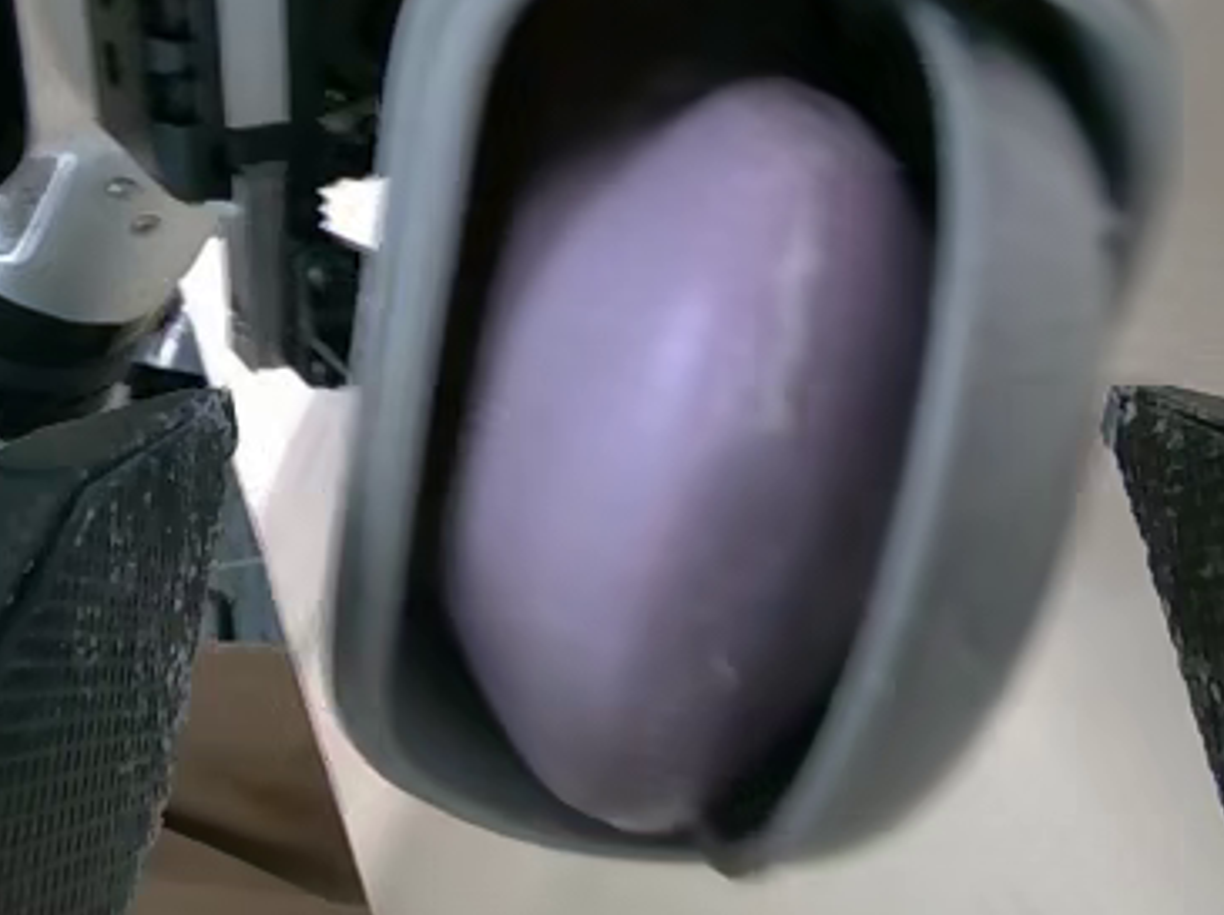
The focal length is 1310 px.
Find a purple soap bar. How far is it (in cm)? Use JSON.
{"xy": [709, 299], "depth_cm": 6.2}
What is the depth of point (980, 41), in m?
0.067
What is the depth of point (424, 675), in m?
0.075
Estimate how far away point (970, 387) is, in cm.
6.2
